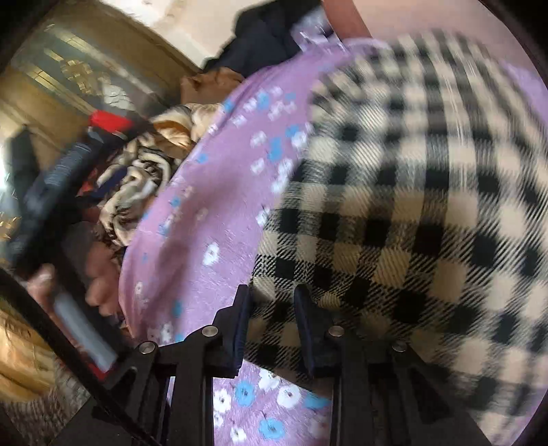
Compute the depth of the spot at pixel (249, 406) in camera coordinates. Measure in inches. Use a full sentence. In camera coordinates, the spot at pixel (249, 406) has a depth of 5.0 inches.
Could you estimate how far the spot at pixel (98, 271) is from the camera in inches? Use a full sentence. The distance from the camera to the spot at pixel (98, 271) is 6.0 inches.
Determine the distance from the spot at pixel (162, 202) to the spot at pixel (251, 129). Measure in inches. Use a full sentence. Measured in 3D, the distance from the spot at pixel (162, 202) to the spot at pixel (251, 129) is 8.5 inches.
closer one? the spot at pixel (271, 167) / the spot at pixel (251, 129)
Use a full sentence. Of the two, the spot at pixel (271, 167) and the spot at pixel (251, 129), the one nearest the camera is the spot at pixel (271, 167).
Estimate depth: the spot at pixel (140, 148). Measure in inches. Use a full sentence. In camera coordinates, the spot at pixel (140, 148) has a depth of 14.6 inches.
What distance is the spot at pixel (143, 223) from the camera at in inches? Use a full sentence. The spot at pixel (143, 223) has a depth from the camera of 14.9 inches.
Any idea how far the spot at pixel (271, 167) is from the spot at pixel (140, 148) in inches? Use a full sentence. The actual distance between the spot at pixel (271, 167) and the spot at pixel (140, 148) is close to 13.3 inches.
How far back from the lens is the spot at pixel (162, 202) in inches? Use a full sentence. The range from the camera to the spot at pixel (162, 202) is 14.4 inches.
